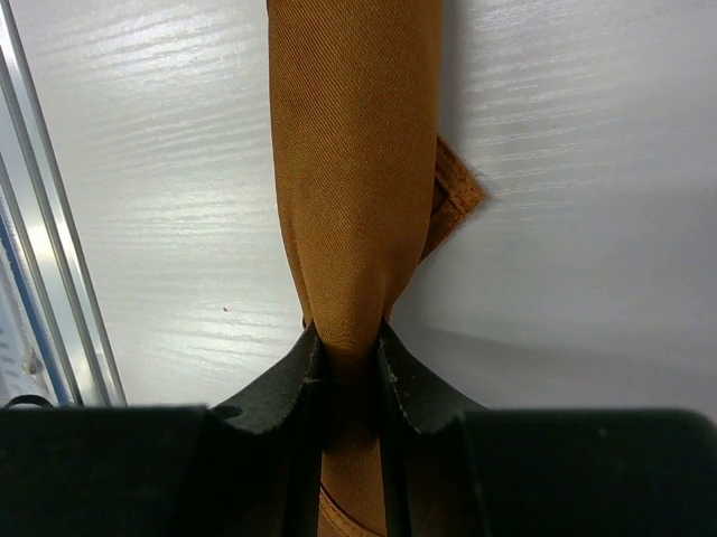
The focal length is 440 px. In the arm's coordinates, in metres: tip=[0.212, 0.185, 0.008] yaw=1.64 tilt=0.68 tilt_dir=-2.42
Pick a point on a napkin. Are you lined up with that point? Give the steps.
Napkin: at (353, 168)
Going straight down, the gripper lands at: (359, 322)
Gap right in the picture ≈ 0.010 m
Gap up in the picture ≈ 0.056 m
Picture right, in the arm's axes = (cos(yaw), sin(yaw)) = (cos(1.64), sin(1.64)) = (-0.069, 0.998)
Picture up, in the arm's axes = (-sin(yaw), cos(yaw)) = (-0.998, -0.069)
Move = gap right × picture right + gap up × picture up = 0.010 × (-0.069, 0.998) + 0.056 × (-0.998, -0.069) = (-0.057, 0.006) m
Goal = tip + move = (0.212, 0.185) + (-0.057, 0.006) = (0.155, 0.191) m
Length of the move = √((-0.057)² + 0.006²) = 0.057 m
Lined up (within 0.02 m)? 0.057 ≥ 0.02, so no
